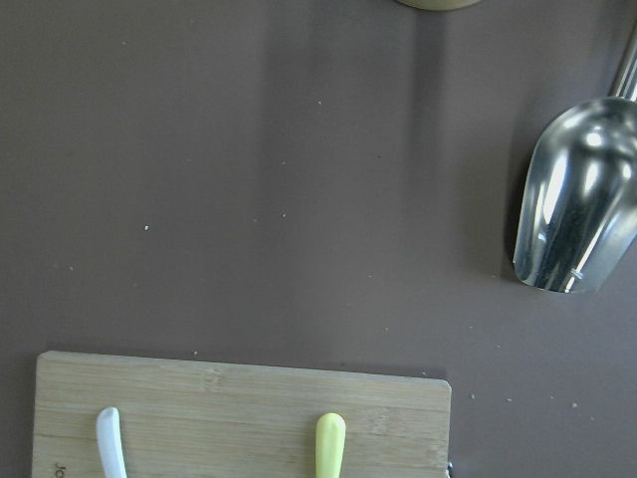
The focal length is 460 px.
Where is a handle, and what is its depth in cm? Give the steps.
Position in the image: (330, 425)
Edge pixels: (316, 445), (343, 445)
Span in pixels = 343 - 316 = 27 px
Physical span ≈ 2.1 cm
Distance = focal length × physical span / span in pixels = 460 × 2.1 / 27 = 35.8 cm
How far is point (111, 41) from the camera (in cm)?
37.9
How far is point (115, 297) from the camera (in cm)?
38.0
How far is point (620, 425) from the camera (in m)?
0.37
